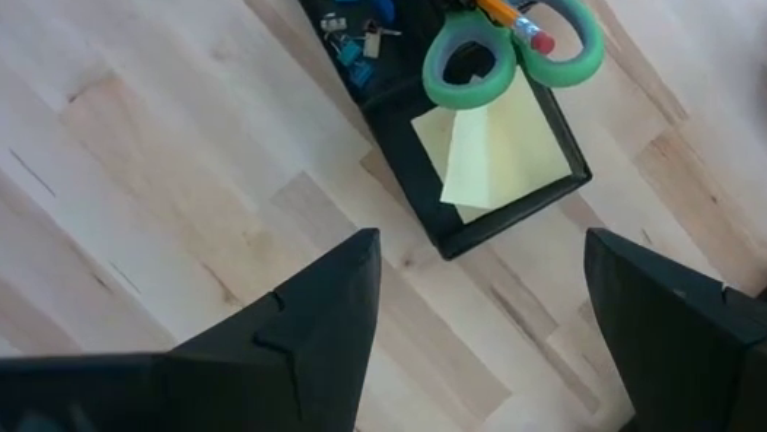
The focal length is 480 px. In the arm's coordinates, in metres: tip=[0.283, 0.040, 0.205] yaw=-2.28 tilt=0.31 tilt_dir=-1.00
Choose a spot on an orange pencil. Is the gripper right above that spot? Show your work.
Orange pencil: pixel (508, 16)
Going straight down, the gripper lands at: (442, 181)
Error right in the picture: about 0.019 m
Error up in the picture: about 0.073 m
Picture right, in the arm's axes = (cos(yaw), sin(yaw)) = (cos(-2.28), sin(-2.28)) = (-0.651, -0.759)
Picture up, in the arm's axes = (-sin(yaw), cos(yaw)) = (0.759, -0.651)
Move = error right * picture right + error up * picture up = 0.019 * (-0.651, -0.759) + 0.073 * (0.759, -0.651) = (0.043, -0.062) m
Target = tip + move = (0.283, 0.040) + (0.043, -0.062) = (0.326, -0.022) m
Distance to move = sqrt(0.043^2 + (-0.062)^2) = 0.075 m
Lined up (within 0.02 m)? 0.075 >= 0.02, so no
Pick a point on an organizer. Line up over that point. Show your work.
Organizer: pixel (391, 101)
Going straight down, the gripper lands at: (442, 181)
Error right in the picture: about -0.030 m
Error up in the picture: about 0.048 m
Picture right, in the arm's axes = (cos(yaw), sin(yaw)) = (cos(-2.28), sin(-2.28)) = (-0.651, -0.759)
Picture up, in the arm's axes = (-sin(yaw), cos(yaw)) = (0.759, -0.651)
Move = error right * picture right + error up * picture up = -0.030 * (-0.651, -0.759) + 0.048 * (0.759, -0.651) = (0.056, -0.008) m
Target = tip + move = (0.283, 0.040) + (0.056, -0.008) = (0.339, 0.032) m
Distance to move = sqrt(0.056^2 + (-0.008)^2) = 0.057 m
Lined up already (within 0.02 m)? 0.057 >= 0.02, so no
